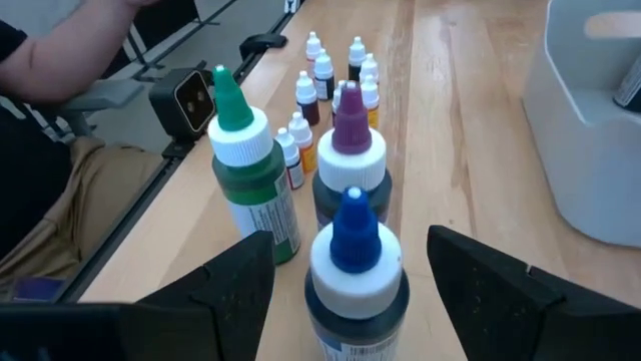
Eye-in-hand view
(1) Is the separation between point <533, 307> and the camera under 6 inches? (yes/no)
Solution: Yes
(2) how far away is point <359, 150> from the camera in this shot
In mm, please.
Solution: About 121 millimeters.
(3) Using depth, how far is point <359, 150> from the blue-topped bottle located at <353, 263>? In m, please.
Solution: Around 0.049 meters.
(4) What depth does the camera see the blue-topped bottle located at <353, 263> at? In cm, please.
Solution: Approximately 8.6 centimeters.
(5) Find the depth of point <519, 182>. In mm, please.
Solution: 232 millimeters from the camera.
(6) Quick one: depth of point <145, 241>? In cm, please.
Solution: That's 22.2 centimeters.
